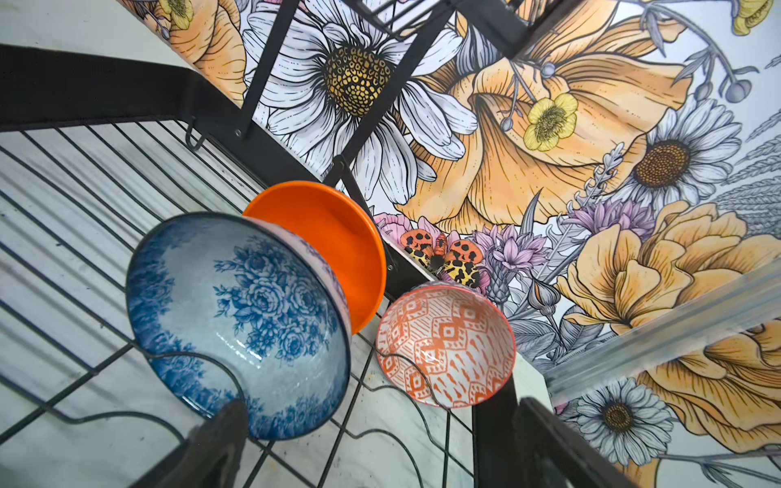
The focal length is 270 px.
Input: Which is positioned closer to the gripper's fingertips, the orange-white patterned bowl located at (x=440, y=326) or the blue floral bowl located at (x=234, y=292)?
(A) the orange-white patterned bowl (B) the blue floral bowl
Output: (B)
Input: The orange-white patterned bowl located at (x=440, y=326): which way does the orange bowl located at (x=305, y=207) have to move to get there, right or left?
(A) right (B) left
Output: (A)
Input: Which vertical direction, in this photo, should the gripper move to close the distance between itself and the orange bowl located at (x=305, y=207)?
(A) up (B) down
Output: (A)
